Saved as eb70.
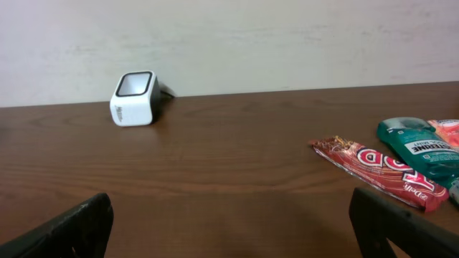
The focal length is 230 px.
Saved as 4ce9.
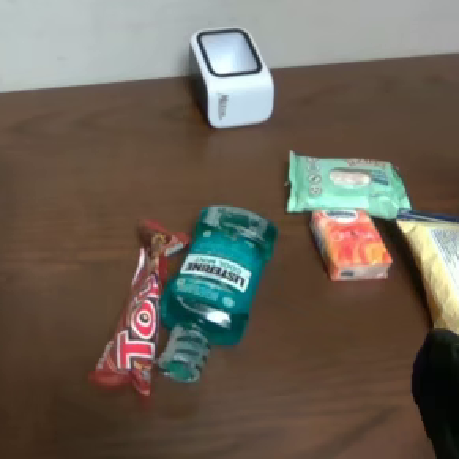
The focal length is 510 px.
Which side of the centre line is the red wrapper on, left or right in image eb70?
right
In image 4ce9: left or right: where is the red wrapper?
left
